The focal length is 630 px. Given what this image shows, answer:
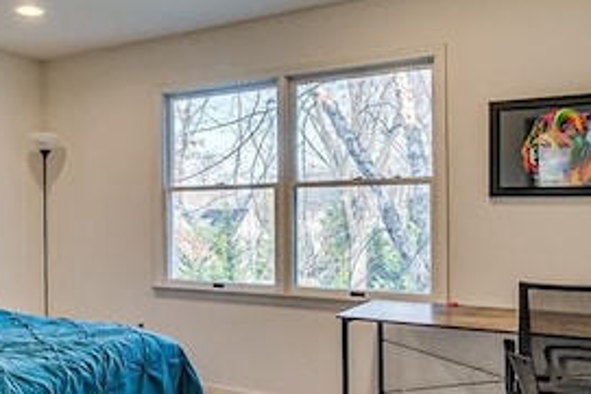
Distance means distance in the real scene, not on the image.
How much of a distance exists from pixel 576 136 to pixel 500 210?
527 millimetres

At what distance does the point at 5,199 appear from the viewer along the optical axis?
15.6ft

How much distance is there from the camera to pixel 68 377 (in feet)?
8.42

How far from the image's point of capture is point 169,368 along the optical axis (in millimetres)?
3133

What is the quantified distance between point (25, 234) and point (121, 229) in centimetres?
86

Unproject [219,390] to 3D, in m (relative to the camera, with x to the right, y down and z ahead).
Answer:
(-0.55, 1.35, 4.33)

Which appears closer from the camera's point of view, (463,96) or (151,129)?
(463,96)

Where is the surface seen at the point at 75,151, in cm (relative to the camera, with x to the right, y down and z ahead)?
(-180, -37, 495)

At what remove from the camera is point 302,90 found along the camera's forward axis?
4.17 metres

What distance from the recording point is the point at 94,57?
4.88 m

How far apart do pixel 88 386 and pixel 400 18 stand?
2684mm

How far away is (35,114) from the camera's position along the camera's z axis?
506cm

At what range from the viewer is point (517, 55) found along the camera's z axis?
355 centimetres

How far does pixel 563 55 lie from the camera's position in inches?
136

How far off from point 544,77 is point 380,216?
3.85ft

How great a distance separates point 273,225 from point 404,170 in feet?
3.09

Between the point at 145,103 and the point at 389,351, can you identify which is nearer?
the point at 389,351

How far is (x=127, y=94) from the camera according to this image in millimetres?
4723

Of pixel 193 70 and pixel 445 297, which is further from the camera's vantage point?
pixel 193 70

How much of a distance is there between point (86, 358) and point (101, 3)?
86.8 inches

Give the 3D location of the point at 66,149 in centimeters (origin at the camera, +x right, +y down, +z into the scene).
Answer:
(-188, -39, 498)
